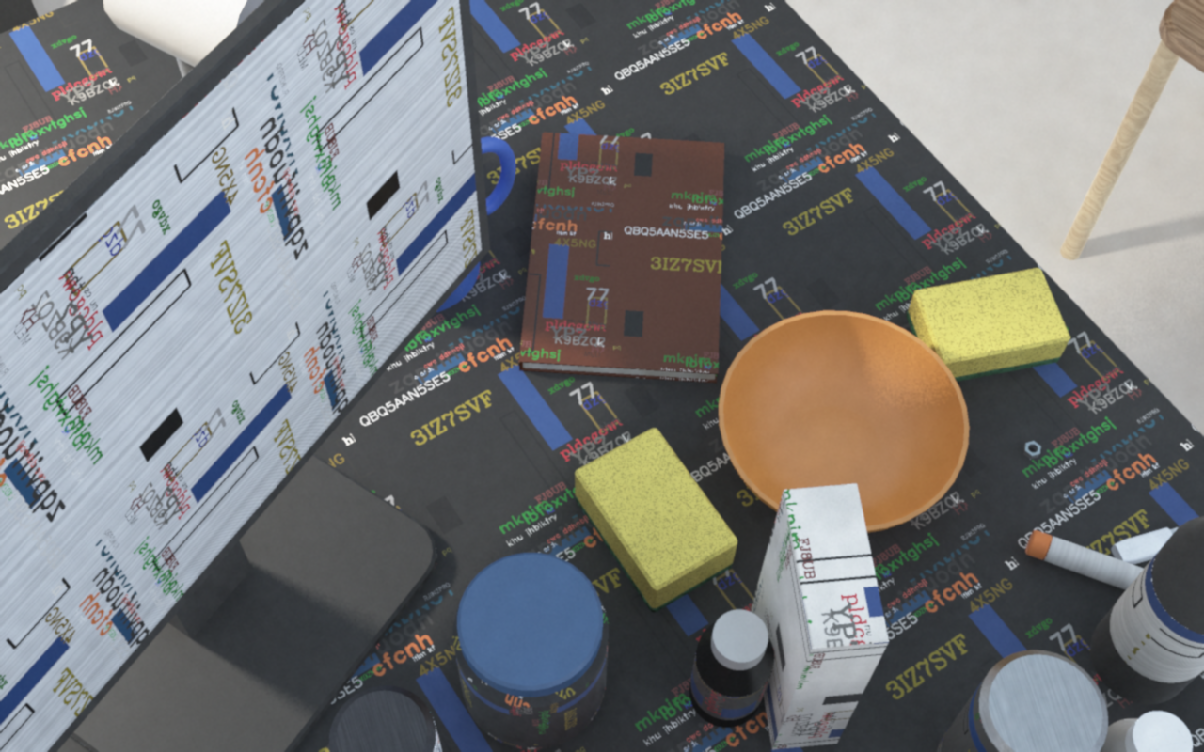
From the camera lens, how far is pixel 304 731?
35.24 inches

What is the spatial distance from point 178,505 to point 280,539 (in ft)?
0.530

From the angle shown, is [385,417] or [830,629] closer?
[830,629]

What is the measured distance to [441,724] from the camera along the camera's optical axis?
90.7 cm

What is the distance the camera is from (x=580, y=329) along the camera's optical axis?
102.9 cm

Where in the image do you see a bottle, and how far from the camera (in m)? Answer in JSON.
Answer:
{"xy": [731, 669], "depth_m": 0.842}

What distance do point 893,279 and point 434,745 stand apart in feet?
1.581

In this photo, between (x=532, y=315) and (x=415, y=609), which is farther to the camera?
(x=532, y=315)

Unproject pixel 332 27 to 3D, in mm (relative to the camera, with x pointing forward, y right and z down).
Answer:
(691, -120, -155)

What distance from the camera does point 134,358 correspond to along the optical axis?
69.0 centimetres

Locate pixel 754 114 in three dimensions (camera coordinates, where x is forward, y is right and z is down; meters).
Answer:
(1.137, 0.112, -0.192)

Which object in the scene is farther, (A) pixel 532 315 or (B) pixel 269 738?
(A) pixel 532 315

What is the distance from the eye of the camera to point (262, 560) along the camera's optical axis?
0.946 meters

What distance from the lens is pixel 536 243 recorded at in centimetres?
106.2

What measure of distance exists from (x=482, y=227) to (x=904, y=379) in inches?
11.38

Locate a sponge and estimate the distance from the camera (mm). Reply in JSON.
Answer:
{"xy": [990, 323], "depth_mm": 1014}

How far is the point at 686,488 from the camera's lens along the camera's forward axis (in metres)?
0.942

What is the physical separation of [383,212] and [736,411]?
27.7 cm

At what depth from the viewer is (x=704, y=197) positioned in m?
1.084
